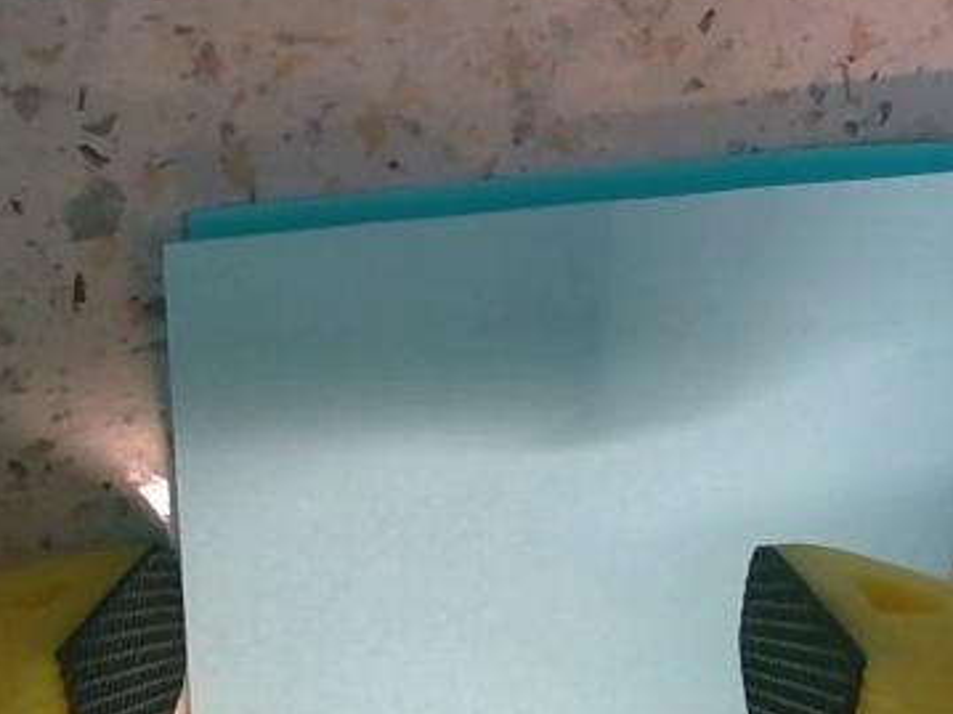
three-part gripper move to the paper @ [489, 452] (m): right 0.003, up 0.004, forward 0.014
